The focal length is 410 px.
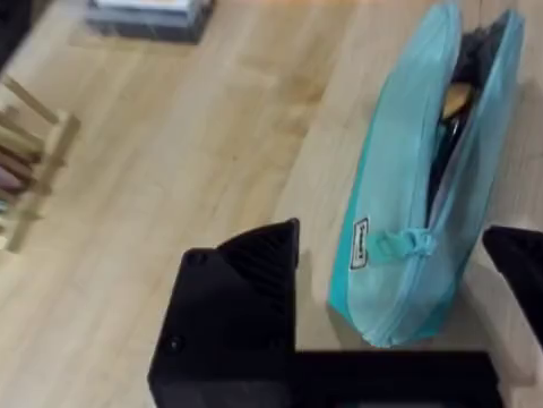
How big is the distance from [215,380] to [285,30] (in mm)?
358

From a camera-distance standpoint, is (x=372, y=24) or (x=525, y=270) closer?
(x=525, y=270)

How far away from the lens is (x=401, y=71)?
0.964 ft

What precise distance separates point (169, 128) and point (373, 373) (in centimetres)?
31.5

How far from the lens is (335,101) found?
1.162 feet

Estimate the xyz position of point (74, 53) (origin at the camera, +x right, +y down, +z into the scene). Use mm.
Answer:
(-196, -150, 428)

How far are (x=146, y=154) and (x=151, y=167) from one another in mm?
14

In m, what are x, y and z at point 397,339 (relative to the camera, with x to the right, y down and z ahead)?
(0.076, 0.081, 0.242)

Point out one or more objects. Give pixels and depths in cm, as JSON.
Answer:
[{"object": "wooden rack", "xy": [44, 181], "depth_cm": 36.3}, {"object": "bag", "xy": [405, 194], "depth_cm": 22.3}]

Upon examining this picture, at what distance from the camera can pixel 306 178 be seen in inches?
12.96

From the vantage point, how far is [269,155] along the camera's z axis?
13.52 inches

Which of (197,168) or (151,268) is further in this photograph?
(197,168)

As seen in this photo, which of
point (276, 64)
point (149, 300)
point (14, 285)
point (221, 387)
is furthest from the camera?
point (276, 64)

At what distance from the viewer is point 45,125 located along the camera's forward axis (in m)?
0.367

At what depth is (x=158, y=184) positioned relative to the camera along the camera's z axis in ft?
1.149

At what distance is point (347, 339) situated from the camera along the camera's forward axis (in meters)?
0.276

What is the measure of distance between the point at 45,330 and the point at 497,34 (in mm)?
384

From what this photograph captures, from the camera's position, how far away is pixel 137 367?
0.293 m
